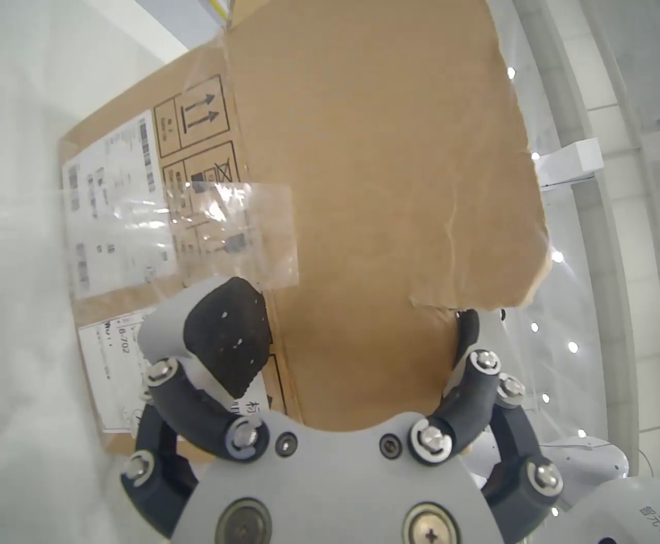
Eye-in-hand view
* **sensor-to-spot at pixel <304, 108> distance:** 0.12 meters
* **camera-nearest of the spot at pixel <435, 30> and the spot at pixel <553, 195>:** The spot at pixel <435, 30>
* **the spot at pixel <549, 144> range from camera:** 5.51 meters
* **viewer distance to the spot at pixel <543, 302>:** 6.24 meters
* **point-to-point distance the spot at pixel <553, 195>–the spot at pixel <435, 30>:** 8.36 meters
